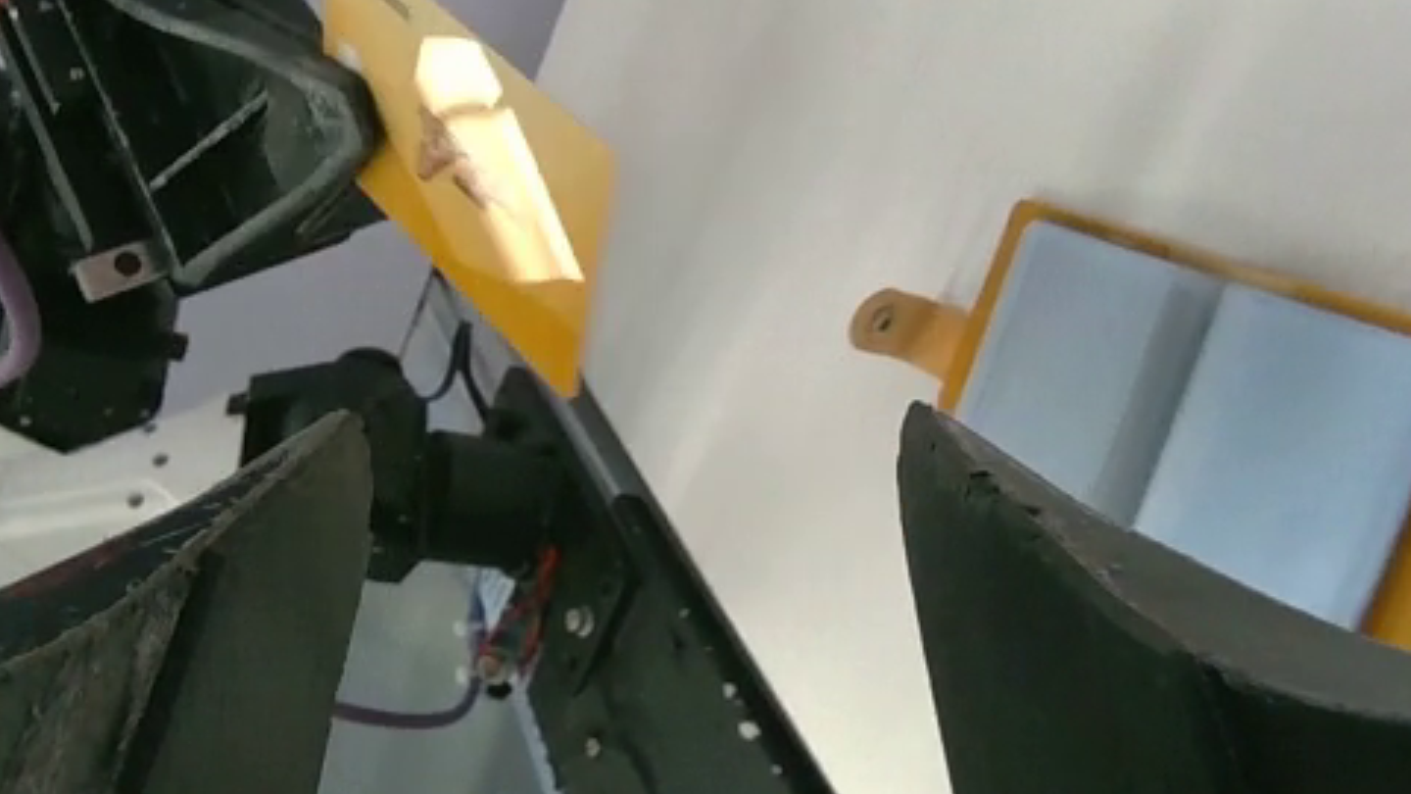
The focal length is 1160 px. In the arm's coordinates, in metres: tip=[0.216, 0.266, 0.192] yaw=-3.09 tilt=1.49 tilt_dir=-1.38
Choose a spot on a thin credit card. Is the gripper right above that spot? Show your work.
Thin credit card: at (486, 172)
Where the gripper would land: (1356, 604)
Error right in the picture ≈ -0.033 m
Error up in the picture ≈ 0.058 m
Picture right, in the arm's axes = (cos(yaw), sin(yaw)) = (cos(-3.09), sin(-3.09)) = (-0.999, -0.052)
Picture up, in the arm's axes = (-sin(yaw), cos(yaw)) = (0.052, -0.999)
Move = error right · picture right + error up · picture up = -0.033 · (-0.999, -0.052) + 0.058 · (0.052, -0.999) = (0.036, -0.056) m
Goal = tip + move = (0.216, 0.266) + (0.036, -0.056) = (0.252, 0.210) m
Distance to move = √(0.036² + (-0.056)²) = 0.067 m
Lined up (within 0.02 m)? 0.067 ≥ 0.02, so no
